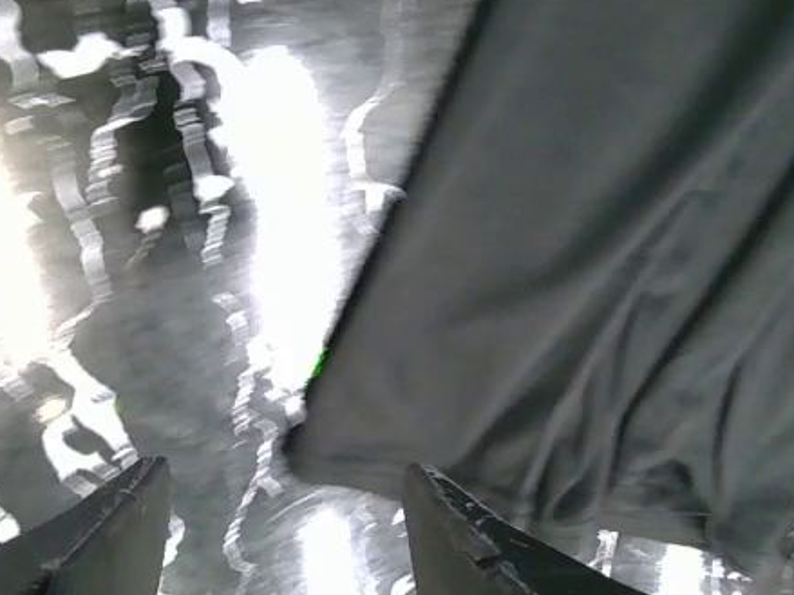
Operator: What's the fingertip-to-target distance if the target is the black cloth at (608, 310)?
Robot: about 6.8 in
